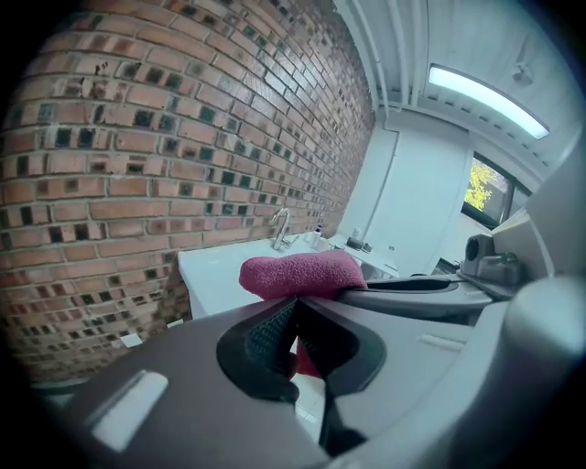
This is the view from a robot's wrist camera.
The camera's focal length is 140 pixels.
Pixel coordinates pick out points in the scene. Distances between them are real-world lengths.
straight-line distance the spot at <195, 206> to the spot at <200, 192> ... 5.0 centimetres
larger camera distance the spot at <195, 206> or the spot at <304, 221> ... the spot at <304, 221>
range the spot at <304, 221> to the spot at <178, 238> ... 81.7 centimetres
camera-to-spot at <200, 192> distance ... 39.6 centimetres
